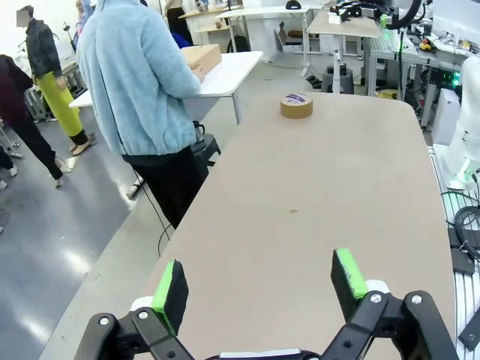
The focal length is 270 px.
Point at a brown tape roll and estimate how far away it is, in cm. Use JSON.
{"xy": [298, 105], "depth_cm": 82.0}
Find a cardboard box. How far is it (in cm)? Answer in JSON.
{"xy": [200, 57], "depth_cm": 121.9}
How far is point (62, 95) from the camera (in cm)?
222.9
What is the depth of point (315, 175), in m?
0.65
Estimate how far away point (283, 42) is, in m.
4.18
